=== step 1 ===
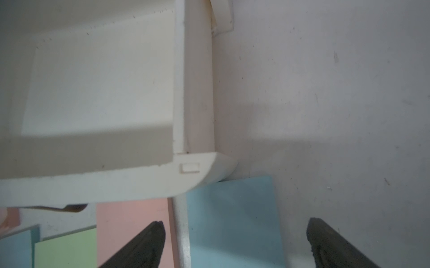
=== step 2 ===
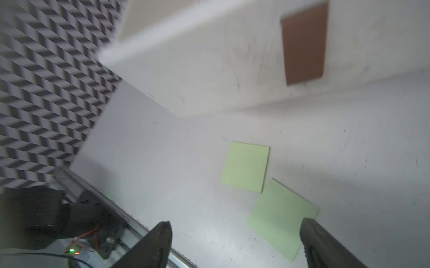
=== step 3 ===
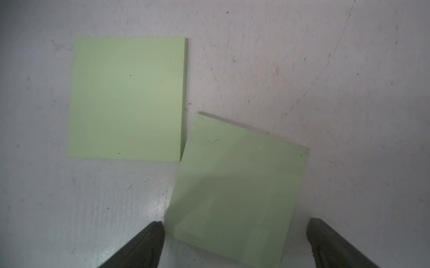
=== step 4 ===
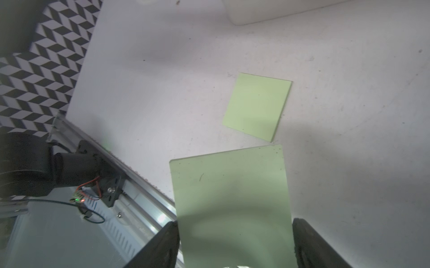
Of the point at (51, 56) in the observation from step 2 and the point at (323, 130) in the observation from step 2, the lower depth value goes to the point at (323, 130) in the observation from step 2.
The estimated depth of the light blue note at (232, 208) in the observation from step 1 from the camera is 13 cm.
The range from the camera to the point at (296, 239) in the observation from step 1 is 12 cm.
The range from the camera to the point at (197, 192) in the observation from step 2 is 29 cm.
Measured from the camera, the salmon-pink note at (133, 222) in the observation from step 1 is 14 cm away.
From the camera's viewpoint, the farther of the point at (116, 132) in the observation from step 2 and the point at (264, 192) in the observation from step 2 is the point at (116, 132) in the observation from step 2.
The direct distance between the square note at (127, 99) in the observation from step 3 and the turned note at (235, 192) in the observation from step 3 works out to 9 cm.
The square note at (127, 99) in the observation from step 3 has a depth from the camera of 10 cm.
